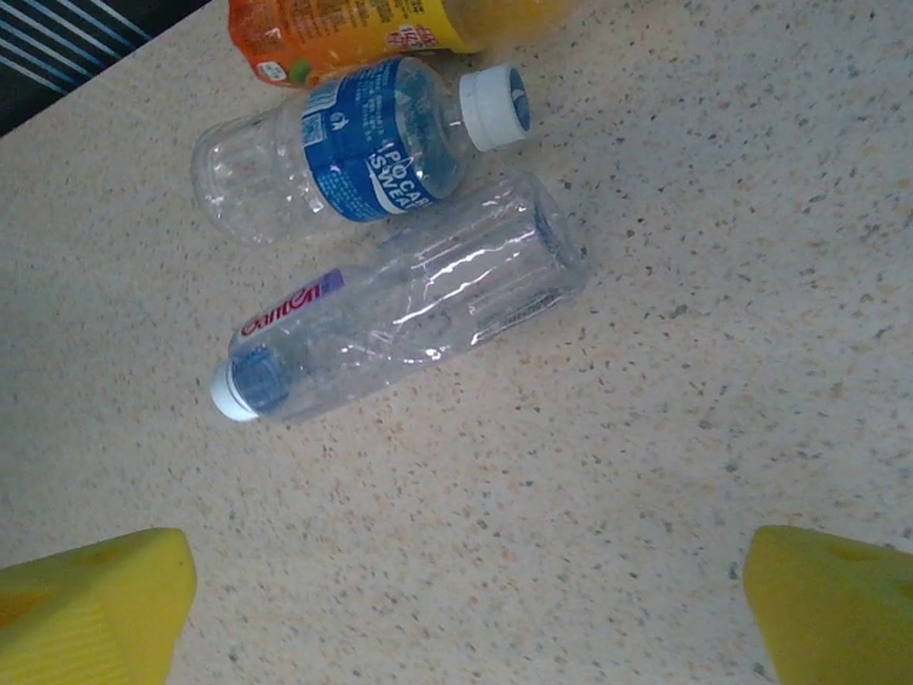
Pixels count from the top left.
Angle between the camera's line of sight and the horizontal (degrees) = 61
